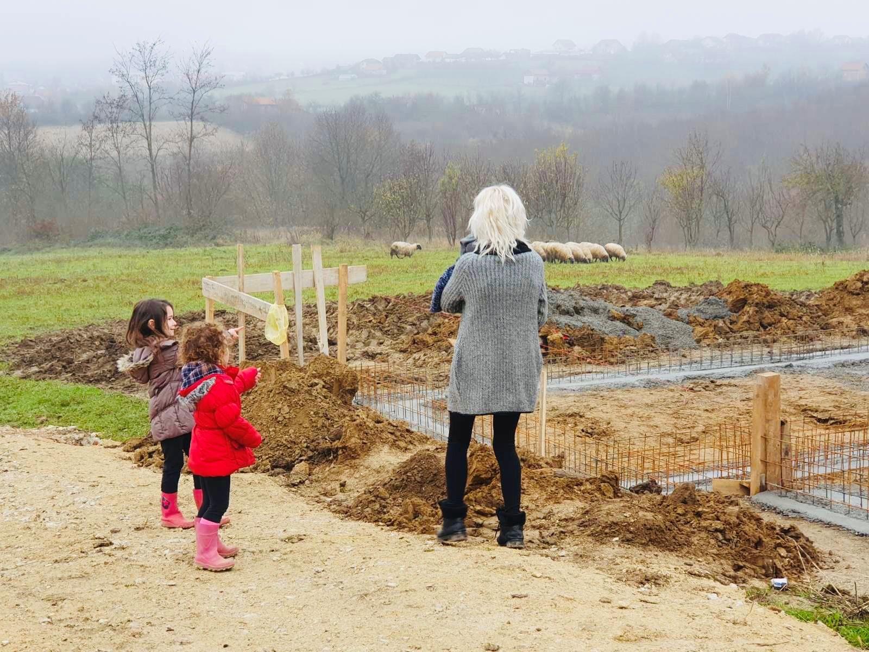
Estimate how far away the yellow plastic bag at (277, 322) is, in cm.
694.9
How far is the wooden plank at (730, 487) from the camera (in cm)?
634.4
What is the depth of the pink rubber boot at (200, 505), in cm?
529.3
